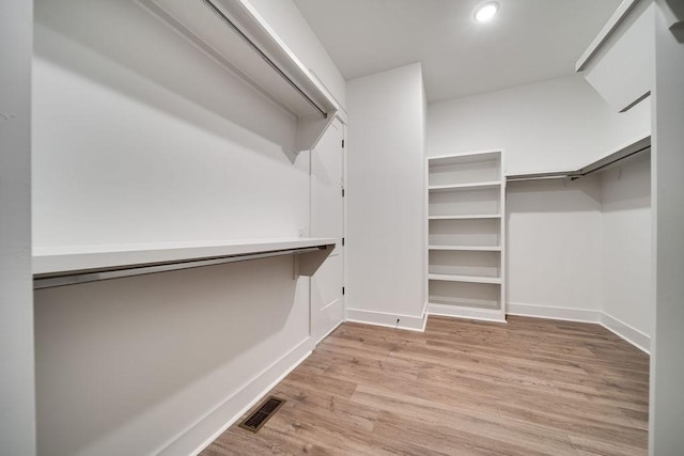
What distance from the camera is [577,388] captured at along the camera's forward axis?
158 centimetres

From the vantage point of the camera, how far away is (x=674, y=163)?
817 millimetres

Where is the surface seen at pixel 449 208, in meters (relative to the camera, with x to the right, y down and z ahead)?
(1.34, -0.24, 3.13)

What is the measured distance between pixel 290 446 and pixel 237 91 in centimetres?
177

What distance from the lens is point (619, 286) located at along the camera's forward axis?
2432 millimetres

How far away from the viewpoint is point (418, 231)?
2516mm

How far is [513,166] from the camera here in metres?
2.97

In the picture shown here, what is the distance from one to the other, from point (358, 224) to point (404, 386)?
159cm

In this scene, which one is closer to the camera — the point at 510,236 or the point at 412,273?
the point at 412,273

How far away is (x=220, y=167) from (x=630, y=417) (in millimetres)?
2519

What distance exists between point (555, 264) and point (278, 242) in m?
3.20

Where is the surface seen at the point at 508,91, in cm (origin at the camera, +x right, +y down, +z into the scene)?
(199, -164, 299)

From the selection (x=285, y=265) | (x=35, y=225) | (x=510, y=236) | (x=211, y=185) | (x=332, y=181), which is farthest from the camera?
(x=510, y=236)

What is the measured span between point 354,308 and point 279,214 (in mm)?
1555

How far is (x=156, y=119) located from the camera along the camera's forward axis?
969 millimetres

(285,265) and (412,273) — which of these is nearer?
(285,265)

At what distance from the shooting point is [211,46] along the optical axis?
1.11m

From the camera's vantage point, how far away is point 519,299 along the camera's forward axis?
2.96m

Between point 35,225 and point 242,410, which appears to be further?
point 242,410

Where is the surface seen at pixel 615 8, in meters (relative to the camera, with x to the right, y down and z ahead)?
(2.08, -1.68, 1.91)

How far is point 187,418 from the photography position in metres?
1.09

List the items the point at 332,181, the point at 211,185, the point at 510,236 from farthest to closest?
the point at 510,236 > the point at 332,181 > the point at 211,185

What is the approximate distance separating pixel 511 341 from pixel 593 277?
1.37 metres
